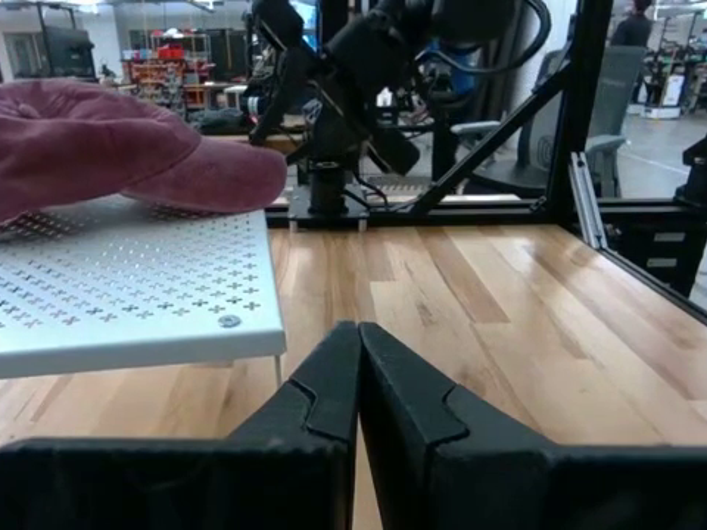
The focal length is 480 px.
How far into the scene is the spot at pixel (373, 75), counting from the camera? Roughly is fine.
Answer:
0.38 meters
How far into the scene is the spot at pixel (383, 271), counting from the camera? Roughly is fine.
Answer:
0.58 meters
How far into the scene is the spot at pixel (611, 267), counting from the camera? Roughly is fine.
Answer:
0.61 meters
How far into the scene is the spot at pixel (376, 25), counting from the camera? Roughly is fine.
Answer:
0.37 meters
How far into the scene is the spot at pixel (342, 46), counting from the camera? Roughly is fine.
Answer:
0.38 meters
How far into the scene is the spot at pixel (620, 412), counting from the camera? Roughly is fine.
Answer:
0.36 meters
